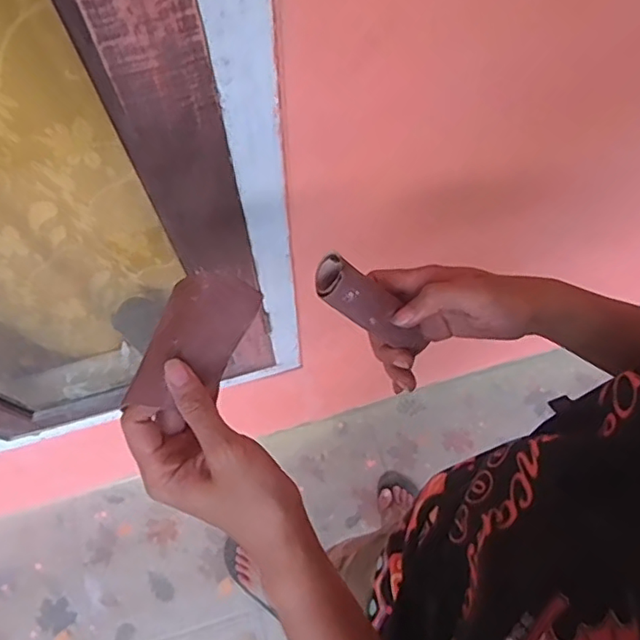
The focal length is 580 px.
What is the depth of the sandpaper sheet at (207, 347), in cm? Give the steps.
Endpoints: (239, 278), (163, 429)
True size ~ 11.5 cm
Apparent size = sqrt((239 - 163)**2 + (429 - 278)**2) = 169 px
Distance from the camera = focal length * true size / apparent size = 580 * 11.5 / 169 = 39.5 cm
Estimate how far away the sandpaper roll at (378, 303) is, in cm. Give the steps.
Endpoints: (317, 267), (425, 347)
True size ~ 9.6 cm
Apparent size = sqrt((425 - 317)**2 + (347 - 267)**2) = 134 px
Distance from the camera = focal length * true size / apparent size = 580 * 9.6 / 134 = 41.6 cm
